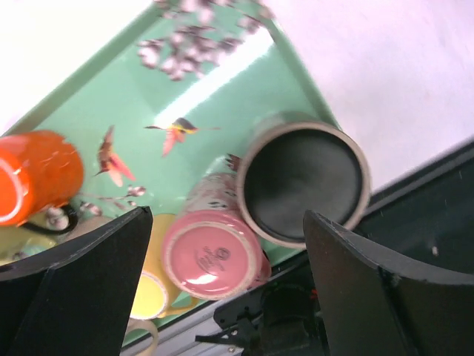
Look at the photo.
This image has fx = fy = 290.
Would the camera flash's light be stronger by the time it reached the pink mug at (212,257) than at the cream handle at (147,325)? yes
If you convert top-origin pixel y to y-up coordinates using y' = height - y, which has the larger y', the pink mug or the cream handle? the pink mug
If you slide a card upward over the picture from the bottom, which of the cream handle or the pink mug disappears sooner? the cream handle
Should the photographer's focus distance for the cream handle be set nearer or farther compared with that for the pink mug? farther
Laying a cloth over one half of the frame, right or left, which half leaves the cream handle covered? left
